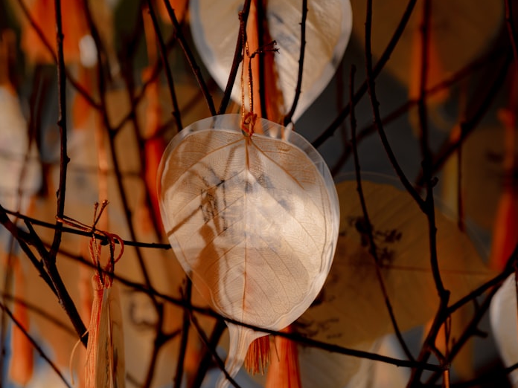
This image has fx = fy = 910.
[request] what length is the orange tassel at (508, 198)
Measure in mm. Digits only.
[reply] 114
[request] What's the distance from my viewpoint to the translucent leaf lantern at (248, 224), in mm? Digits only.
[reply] 436
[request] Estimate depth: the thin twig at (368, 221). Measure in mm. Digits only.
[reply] 489
